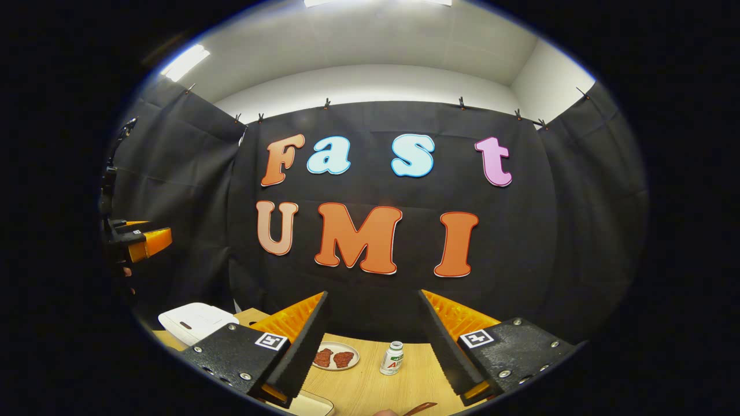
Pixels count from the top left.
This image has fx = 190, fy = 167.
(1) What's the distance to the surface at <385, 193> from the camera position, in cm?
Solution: 75.4 cm.
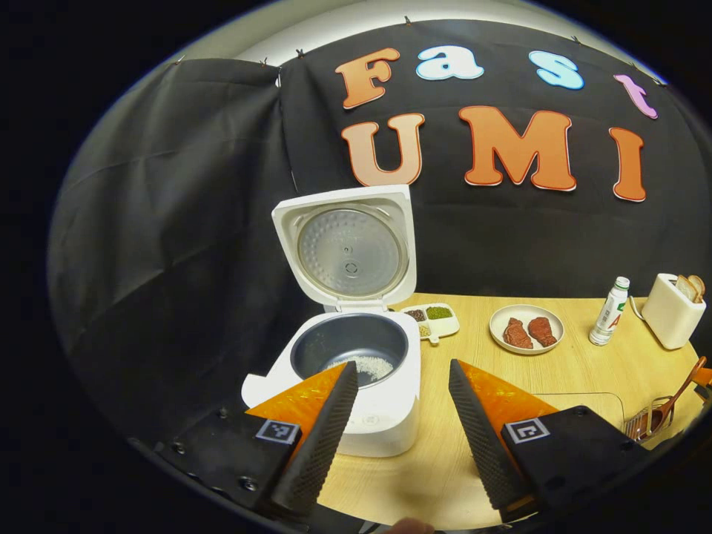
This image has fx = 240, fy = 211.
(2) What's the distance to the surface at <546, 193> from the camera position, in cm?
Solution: 48.0 cm.
